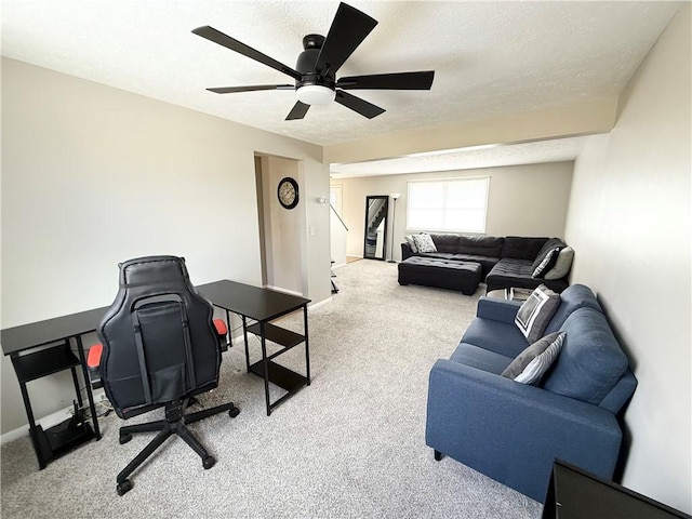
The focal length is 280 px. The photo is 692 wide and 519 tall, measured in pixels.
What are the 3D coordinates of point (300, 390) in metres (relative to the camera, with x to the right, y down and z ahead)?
(-0.38, 1.09, 2.31)

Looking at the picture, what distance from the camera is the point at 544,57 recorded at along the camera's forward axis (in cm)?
168

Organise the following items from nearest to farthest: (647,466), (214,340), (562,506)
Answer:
(562,506) < (647,466) < (214,340)

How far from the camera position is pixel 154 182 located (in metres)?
2.34

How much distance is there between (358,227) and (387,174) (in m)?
1.71

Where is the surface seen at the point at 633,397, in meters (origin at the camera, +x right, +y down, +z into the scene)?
(1.31, 0.63, 1.26)

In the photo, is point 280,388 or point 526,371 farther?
point 280,388

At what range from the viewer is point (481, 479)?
155 centimetres

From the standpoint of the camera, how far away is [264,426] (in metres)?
1.93

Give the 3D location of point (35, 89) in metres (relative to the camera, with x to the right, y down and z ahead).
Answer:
(-1.96, -1.07, 1.75)

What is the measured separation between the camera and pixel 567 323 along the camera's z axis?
175 cm

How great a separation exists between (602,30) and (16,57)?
3.29m

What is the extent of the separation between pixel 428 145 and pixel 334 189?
5.44 meters

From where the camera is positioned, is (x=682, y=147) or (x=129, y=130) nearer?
(x=682, y=147)

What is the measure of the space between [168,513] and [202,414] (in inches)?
22.9

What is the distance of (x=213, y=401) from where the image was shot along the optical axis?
2.19m

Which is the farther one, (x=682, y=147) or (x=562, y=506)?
(x=682, y=147)

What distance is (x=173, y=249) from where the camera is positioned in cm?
252

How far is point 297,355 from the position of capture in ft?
9.30

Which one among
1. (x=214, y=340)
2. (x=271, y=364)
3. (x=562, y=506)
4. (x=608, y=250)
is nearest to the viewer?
(x=562, y=506)

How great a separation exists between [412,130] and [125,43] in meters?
2.59

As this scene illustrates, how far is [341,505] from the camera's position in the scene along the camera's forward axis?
1419mm

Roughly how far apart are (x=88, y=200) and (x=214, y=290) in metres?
1.11
